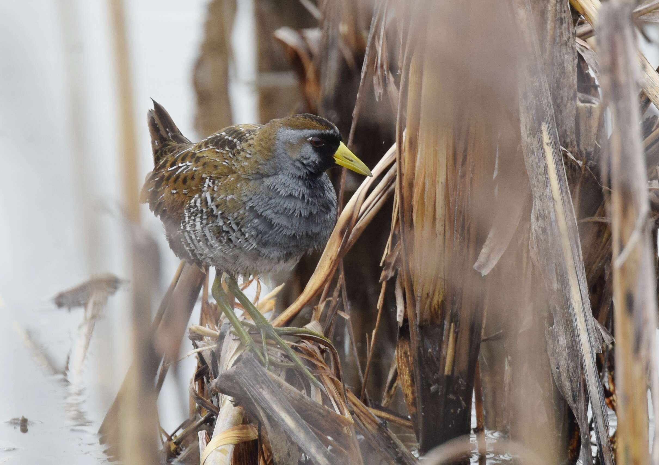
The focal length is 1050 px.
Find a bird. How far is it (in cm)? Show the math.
Pixel: (247, 203)
Edge pixels: (233, 126), (267, 365)
Size in pixels = sqrt((267 - 233)^2 + (365 - 126)^2) = 241 px
Physical size ≈ 13.5 cm
Depth = focal length * physical size / size in pixels = 1050 * 13.5 / 241 = 58.8 cm
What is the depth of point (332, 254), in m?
0.561
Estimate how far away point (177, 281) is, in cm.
65.4
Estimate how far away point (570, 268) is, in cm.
47.7
